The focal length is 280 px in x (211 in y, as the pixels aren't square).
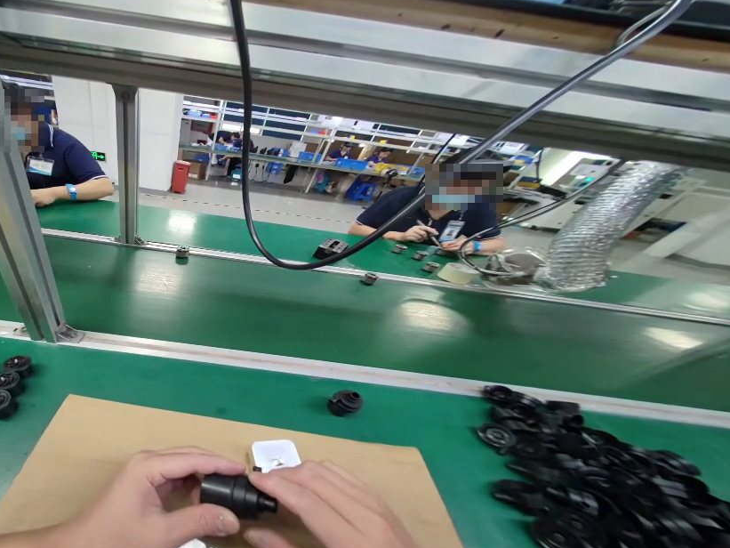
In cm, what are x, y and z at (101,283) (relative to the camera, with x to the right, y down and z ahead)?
(-52.5, 2.8, 43.3)

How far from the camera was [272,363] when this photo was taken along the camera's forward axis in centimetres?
44.7

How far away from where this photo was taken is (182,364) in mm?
351

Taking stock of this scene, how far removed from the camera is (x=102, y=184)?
0.688 m

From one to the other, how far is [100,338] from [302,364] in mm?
344

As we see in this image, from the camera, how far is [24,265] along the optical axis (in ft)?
0.577

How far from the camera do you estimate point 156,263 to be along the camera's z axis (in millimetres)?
580

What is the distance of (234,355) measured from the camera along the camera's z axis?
425 millimetres

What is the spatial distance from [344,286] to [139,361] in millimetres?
598

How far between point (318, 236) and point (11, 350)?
43.55 inches

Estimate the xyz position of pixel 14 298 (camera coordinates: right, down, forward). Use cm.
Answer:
(-40.8, 4.2, 19.3)

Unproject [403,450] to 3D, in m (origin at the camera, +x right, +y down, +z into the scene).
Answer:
(0.043, 0.290, 0.419)

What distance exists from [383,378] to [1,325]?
64.8cm

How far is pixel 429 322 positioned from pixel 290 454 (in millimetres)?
605

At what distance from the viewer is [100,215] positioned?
0.789 metres

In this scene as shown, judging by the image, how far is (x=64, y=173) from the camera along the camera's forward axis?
0.675 metres

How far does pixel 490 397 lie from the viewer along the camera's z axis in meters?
0.633

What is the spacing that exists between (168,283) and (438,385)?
56.1 cm
